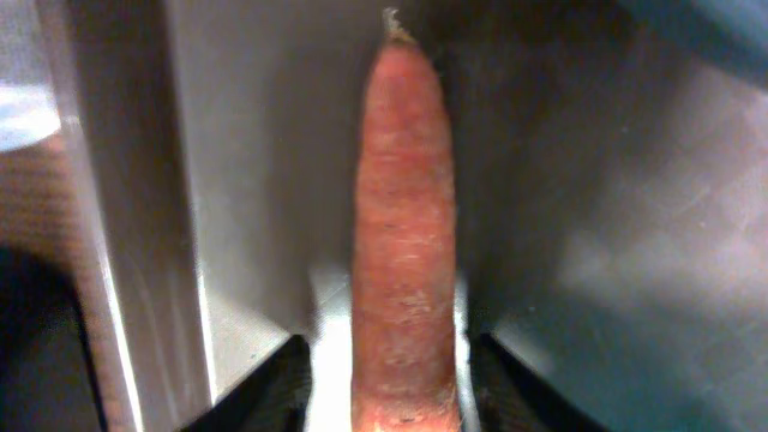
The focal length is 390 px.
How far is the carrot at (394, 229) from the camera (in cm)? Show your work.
Physical size ≈ 1.9 cm
Edges: (355, 229), (454, 229)
Size in the image = 454 - 355 = 99 px
Distance = focal length · physical size / size in the image = 390 · 1.9 / 99 = 7.5 cm
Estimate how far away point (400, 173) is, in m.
0.070
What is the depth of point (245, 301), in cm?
9.8
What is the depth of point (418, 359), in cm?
7.6
